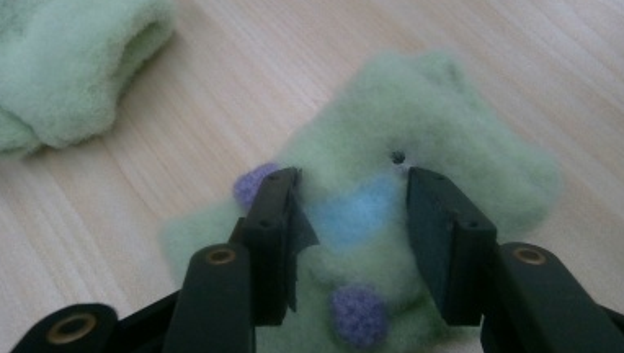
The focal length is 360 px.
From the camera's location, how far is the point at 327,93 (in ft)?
0.433

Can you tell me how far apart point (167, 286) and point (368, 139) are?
0.255 feet

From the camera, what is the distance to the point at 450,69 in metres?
0.111

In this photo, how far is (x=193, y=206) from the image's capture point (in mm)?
122

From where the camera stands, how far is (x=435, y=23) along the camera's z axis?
0.139 m

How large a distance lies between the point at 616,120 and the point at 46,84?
20.6 centimetres

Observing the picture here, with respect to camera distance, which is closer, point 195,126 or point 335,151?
point 335,151

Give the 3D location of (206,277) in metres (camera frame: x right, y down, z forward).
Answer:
(-0.019, 0.018, 0.063)

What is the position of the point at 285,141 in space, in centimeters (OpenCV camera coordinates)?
(-0.9, -1.3, 12.7)

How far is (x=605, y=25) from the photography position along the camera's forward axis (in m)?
0.134

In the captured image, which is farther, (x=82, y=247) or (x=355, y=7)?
(x=355, y=7)

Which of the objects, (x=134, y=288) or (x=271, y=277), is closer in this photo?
(x=271, y=277)

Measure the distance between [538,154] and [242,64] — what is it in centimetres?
11.2

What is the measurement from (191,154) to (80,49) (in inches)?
2.28

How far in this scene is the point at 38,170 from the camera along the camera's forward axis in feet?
0.426

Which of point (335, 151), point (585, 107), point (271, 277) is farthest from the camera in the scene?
point (585, 107)

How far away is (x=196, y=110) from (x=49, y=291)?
0.077 m

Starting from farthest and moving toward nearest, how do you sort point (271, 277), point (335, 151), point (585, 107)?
1. point (585, 107)
2. point (335, 151)
3. point (271, 277)

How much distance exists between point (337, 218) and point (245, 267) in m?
0.037

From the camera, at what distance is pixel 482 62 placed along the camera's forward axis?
0.132 metres

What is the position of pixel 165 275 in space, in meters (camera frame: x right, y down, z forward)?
(-0.047, 0.032, 0.115)

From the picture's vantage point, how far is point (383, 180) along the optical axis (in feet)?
0.327

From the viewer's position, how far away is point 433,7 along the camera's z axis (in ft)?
0.463
